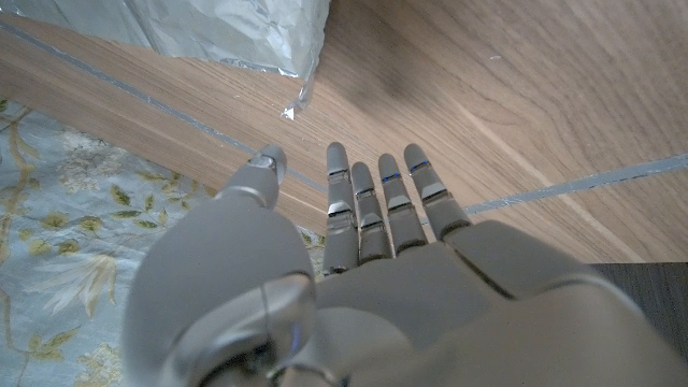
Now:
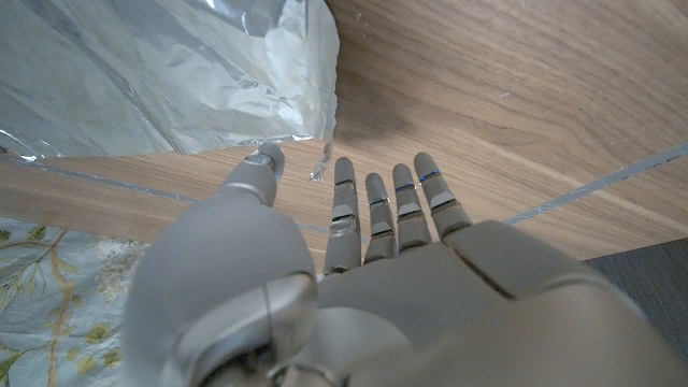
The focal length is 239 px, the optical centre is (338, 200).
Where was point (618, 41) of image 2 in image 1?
[622, 19]
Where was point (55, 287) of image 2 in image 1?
[12, 165]
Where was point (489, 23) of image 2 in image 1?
out of view
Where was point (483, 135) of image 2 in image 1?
[466, 103]
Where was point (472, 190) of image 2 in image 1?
[446, 165]
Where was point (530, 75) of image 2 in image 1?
[525, 40]
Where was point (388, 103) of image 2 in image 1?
[375, 36]
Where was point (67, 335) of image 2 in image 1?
[21, 215]
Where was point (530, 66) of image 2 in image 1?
[527, 27]
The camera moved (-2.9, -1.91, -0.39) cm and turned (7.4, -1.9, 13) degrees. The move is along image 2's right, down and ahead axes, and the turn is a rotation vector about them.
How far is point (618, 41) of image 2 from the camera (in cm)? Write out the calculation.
Same point in image 1: (622, 19)
Lens distortion: small, but non-square pixels can throw off triangulation
Depth by eye ≈ 13.9 cm
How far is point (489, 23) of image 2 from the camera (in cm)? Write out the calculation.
Same point in image 1: out of view, so can't triangulate
Depth by eye ≈ 13.6 cm
